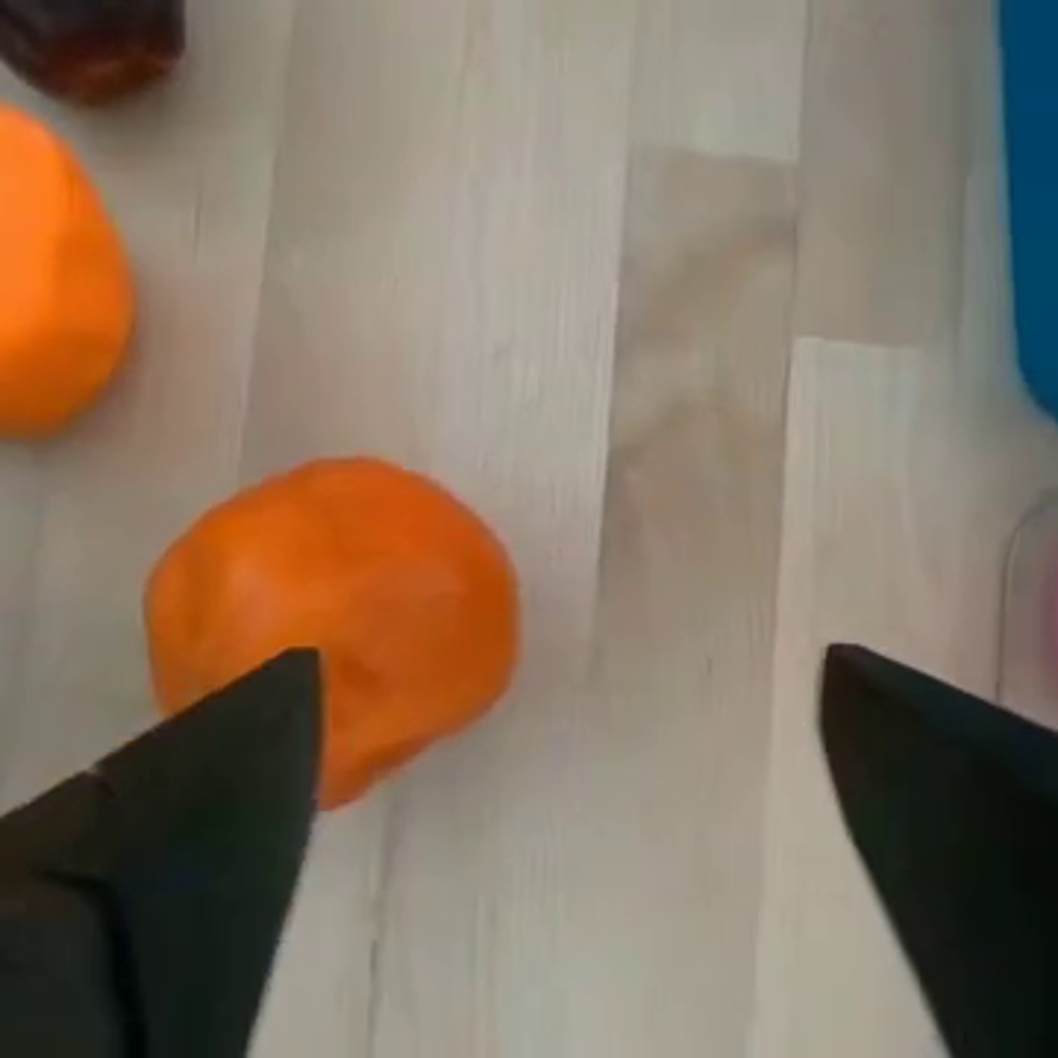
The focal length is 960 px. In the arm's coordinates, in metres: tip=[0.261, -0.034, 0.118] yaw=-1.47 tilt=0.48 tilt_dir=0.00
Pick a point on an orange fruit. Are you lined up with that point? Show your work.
Orange fruit: pixel (339, 621)
Going straight down, the gripper lands at: (522, 662)
Gap right in the image ≈ -0.034 m
Gap up in the image ≈ 0.008 m
Image right, in the arm's axes = (cos(yaw), sin(yaw)) = (cos(-1.47), sin(-1.47)) = (0.101, -0.995)
Image up, in the arm's axes = (-sin(yaw), cos(yaw)) = (0.995, 0.101)
Move = gap right · image right + gap up · image up = -0.034 · (0.101, -0.995) + 0.008 · (0.995, 0.101) = (0.005, 0.035) m
New position = tip + move = (0.261, -0.034) + (0.005, 0.035) = (0.266, 0.001) m
Length of the move = √(0.005² + 0.035²) = 0.035 m
Lined up (within 0.02 m)? 0.035 ≥ 0.02, so no
